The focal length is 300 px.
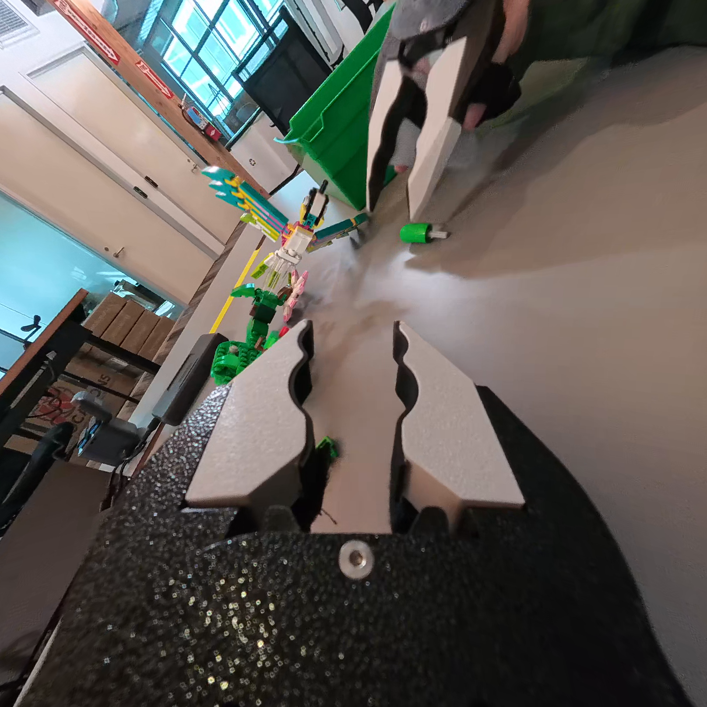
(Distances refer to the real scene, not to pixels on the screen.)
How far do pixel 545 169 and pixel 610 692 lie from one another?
0.267m

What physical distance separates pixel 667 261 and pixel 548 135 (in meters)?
0.158

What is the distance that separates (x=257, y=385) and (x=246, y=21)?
6322 mm

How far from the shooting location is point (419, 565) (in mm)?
49

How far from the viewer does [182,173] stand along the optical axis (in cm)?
423.6

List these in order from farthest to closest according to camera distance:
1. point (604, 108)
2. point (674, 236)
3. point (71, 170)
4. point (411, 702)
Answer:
point (71, 170)
point (604, 108)
point (674, 236)
point (411, 702)

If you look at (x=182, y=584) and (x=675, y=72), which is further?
(x=675, y=72)

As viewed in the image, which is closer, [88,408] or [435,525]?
[435,525]

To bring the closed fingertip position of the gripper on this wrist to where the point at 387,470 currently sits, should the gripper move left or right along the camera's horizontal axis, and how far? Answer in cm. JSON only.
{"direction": "right", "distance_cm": 1.9}

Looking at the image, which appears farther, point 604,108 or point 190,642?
point 604,108

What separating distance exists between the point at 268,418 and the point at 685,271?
180mm

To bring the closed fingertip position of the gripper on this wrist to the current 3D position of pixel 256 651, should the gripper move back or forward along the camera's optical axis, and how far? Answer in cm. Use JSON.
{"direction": "back", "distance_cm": 11.2}

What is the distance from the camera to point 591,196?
0.578ft

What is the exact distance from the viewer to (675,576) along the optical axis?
8.9 centimetres

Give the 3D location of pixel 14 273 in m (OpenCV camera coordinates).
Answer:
(-3.200, -0.755, 2.798)

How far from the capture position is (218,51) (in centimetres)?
435.1

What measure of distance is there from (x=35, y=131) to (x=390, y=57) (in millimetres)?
4810

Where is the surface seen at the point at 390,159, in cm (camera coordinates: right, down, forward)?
(3.2, -16.4, 25.0)

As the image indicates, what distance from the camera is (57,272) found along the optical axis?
304.3 centimetres

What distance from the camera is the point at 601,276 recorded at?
0.148 metres

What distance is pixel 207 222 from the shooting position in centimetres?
440.1

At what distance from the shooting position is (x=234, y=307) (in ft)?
1.587

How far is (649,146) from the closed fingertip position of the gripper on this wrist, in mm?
199

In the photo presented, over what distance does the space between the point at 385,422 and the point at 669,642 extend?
12.7cm

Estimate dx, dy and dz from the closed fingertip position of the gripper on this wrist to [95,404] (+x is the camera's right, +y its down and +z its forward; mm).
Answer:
(-334, 81, 232)

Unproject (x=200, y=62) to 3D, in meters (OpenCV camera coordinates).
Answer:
(-2.273, -4.319, 4.395)

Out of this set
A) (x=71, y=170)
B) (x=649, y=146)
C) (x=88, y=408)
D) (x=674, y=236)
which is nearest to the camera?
(x=674, y=236)
